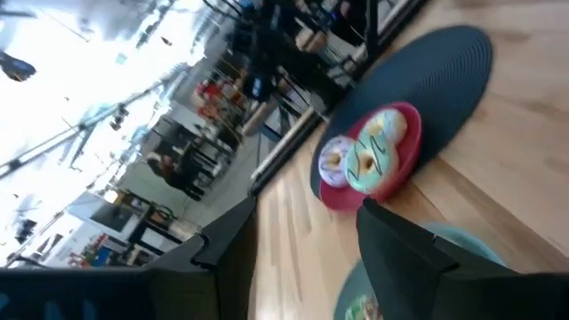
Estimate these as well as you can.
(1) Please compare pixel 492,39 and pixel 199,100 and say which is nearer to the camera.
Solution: pixel 492,39
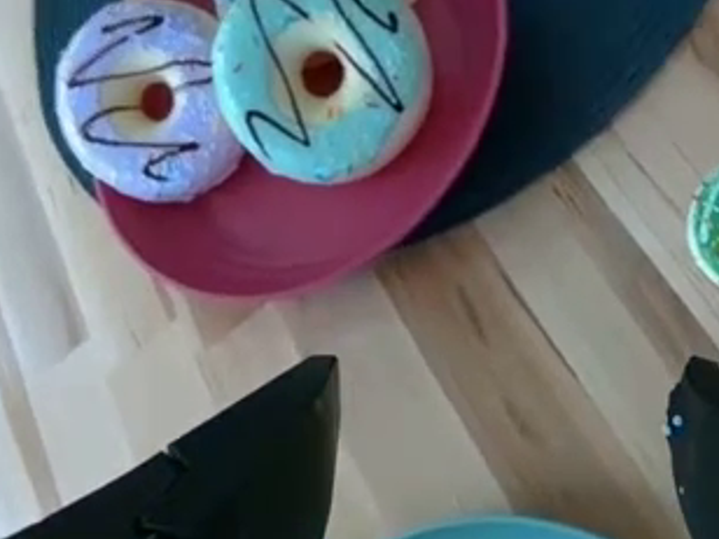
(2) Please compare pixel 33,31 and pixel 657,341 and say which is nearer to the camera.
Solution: pixel 657,341
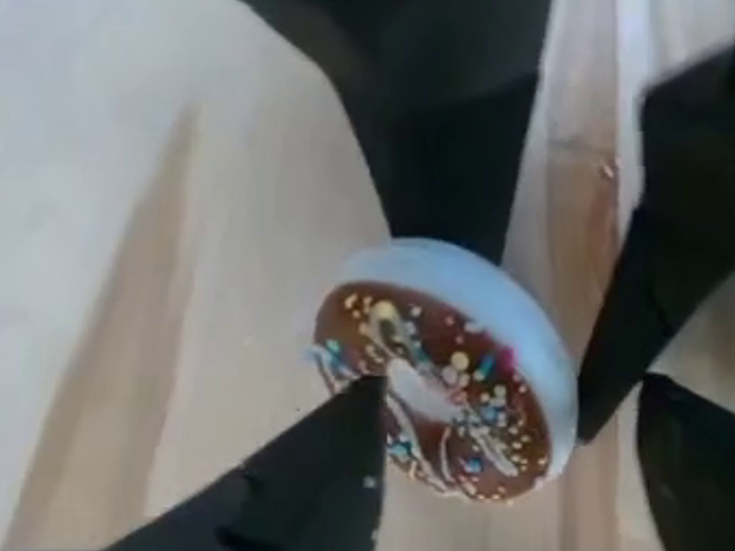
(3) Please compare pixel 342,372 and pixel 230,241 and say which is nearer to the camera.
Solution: pixel 342,372
